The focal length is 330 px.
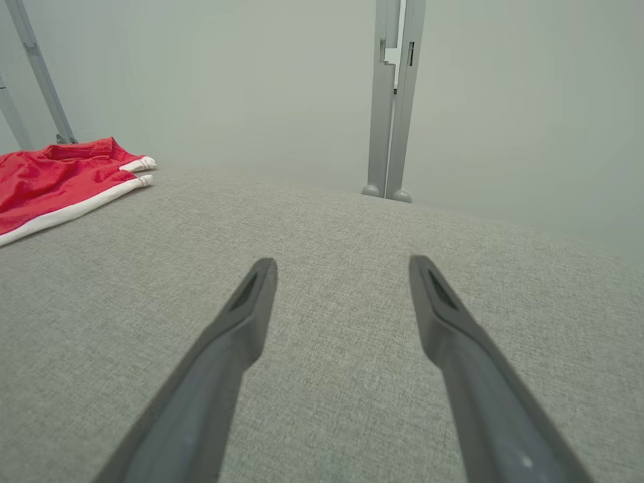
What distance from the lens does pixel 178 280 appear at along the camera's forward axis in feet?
0.800

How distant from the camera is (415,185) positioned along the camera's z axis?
2.128 feet

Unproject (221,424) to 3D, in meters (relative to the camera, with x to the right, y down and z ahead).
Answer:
(-0.020, 0.037, 0.066)

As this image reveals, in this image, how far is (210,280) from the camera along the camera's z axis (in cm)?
24.2

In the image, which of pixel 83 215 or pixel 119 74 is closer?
pixel 83 215

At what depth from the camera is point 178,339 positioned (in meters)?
0.200

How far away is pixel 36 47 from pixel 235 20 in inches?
27.78

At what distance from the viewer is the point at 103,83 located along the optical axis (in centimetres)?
89.2

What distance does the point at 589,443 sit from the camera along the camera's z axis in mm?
145

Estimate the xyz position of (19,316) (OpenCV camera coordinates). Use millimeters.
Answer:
(-207, 51, 222)

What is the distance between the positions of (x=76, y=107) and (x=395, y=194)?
3.283 feet

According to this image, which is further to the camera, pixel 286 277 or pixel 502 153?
pixel 502 153

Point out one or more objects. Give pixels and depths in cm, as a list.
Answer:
- garment (1, 192): 35.3 cm

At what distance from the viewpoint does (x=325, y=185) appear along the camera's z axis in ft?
2.430

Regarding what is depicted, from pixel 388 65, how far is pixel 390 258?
43.4 centimetres

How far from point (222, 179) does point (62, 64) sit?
0.906m

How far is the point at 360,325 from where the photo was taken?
0.668 feet
